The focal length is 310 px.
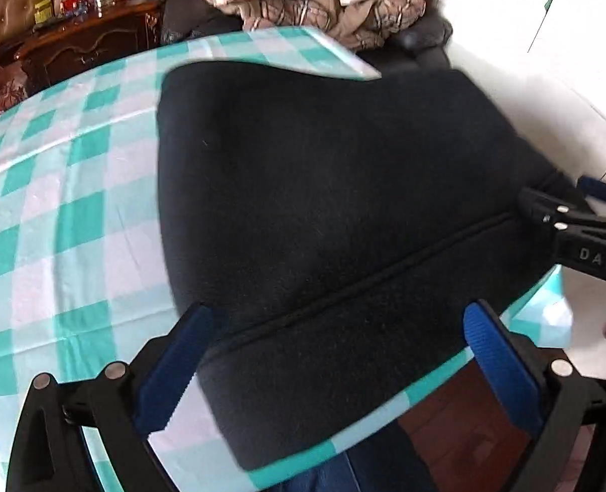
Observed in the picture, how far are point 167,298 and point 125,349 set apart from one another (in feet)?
0.162

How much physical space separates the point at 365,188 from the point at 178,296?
11.9cm

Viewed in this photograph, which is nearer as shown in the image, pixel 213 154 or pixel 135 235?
pixel 213 154

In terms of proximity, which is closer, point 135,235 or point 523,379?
point 523,379

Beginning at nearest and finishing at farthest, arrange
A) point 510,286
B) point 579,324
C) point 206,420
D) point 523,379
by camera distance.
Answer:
point 523,379, point 510,286, point 206,420, point 579,324

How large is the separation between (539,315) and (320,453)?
1.056 feet

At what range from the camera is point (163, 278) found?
209 mm

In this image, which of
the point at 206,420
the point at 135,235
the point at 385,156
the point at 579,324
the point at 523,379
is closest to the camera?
the point at 523,379

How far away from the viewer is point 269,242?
0.158 metres

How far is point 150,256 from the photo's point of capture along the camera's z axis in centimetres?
21.7

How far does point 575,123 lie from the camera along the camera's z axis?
54.7 centimetres

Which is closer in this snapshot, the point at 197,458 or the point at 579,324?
the point at 197,458

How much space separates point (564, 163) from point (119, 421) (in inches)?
39.97

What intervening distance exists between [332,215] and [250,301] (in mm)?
62

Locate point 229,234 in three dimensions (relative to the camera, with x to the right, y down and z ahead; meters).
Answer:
(-0.039, -0.006, 0.160)

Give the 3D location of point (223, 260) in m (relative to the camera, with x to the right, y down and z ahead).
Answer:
(-0.041, 0.008, 0.154)

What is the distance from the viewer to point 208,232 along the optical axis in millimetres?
161

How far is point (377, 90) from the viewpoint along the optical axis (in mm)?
237

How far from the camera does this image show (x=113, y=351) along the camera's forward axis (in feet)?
0.575

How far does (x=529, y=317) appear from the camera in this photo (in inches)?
11.96

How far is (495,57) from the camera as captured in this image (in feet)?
2.259

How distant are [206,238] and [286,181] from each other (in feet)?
0.185

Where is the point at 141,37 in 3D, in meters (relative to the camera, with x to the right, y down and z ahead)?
(-0.590, -0.692, 0.781)
